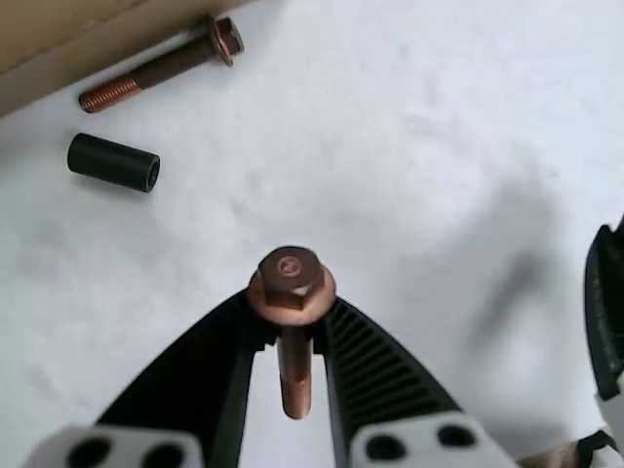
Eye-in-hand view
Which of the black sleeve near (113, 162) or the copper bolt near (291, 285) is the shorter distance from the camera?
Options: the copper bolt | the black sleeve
the copper bolt
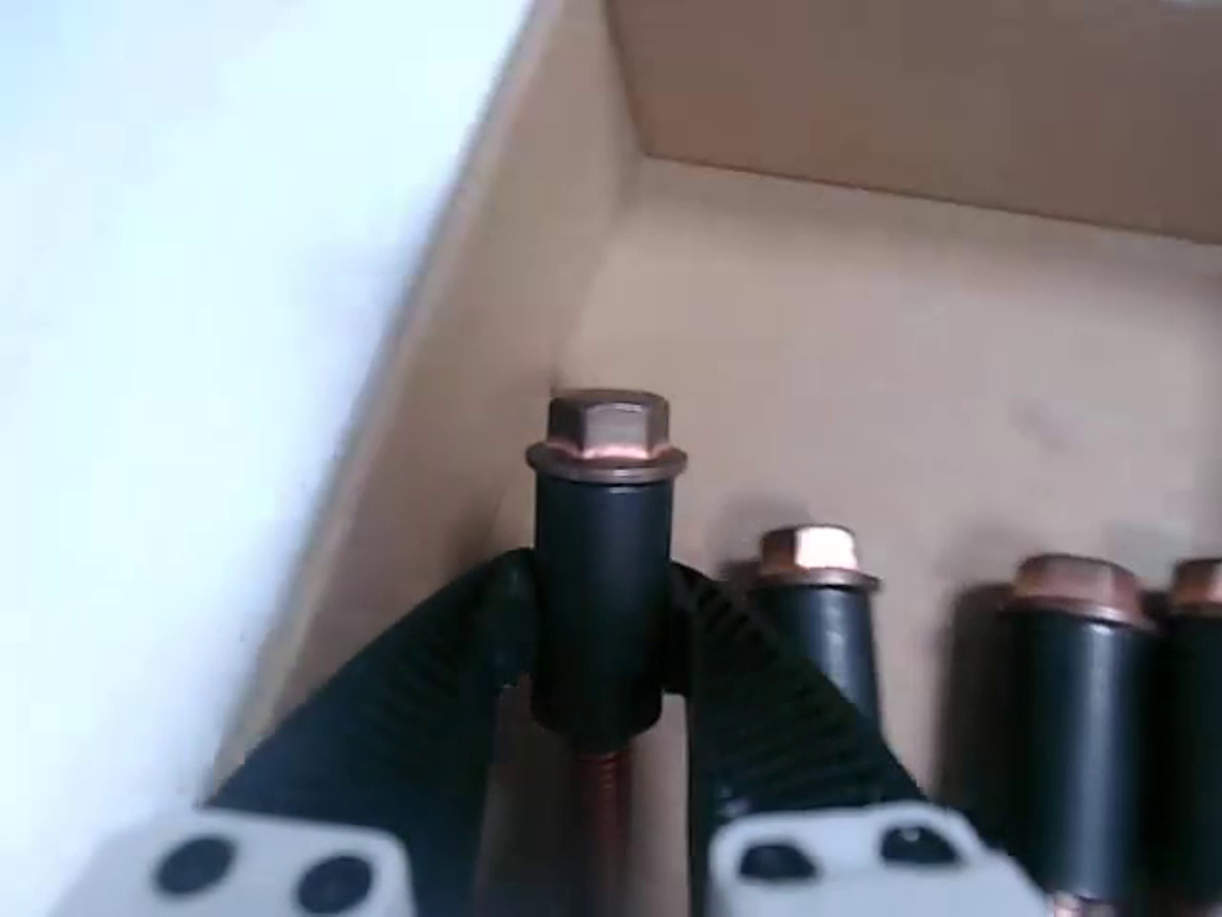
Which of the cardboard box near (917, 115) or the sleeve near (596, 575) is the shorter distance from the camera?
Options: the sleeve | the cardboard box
the sleeve
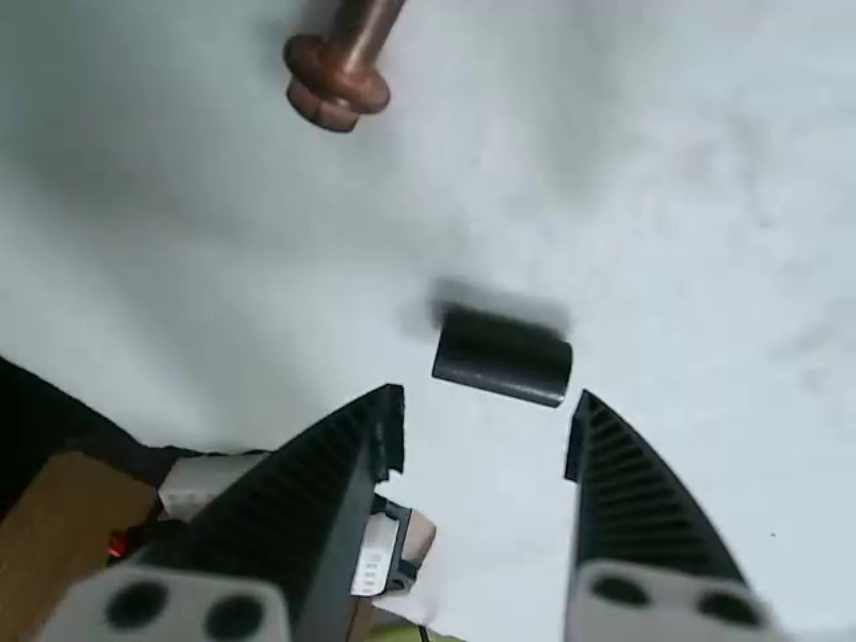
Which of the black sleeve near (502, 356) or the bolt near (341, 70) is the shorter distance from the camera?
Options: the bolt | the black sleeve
the bolt
